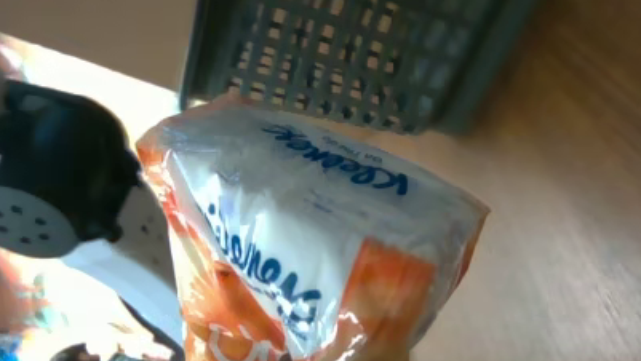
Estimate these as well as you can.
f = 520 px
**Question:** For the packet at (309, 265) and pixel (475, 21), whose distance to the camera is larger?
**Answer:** Pixel (475, 21).

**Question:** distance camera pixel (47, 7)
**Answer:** 80.2 centimeters.

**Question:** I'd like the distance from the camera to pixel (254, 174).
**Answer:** 9.2 centimeters.

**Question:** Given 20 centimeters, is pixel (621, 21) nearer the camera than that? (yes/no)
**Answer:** No.

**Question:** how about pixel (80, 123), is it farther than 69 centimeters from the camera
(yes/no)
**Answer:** No.

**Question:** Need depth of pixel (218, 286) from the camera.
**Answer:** 10.5 centimeters.

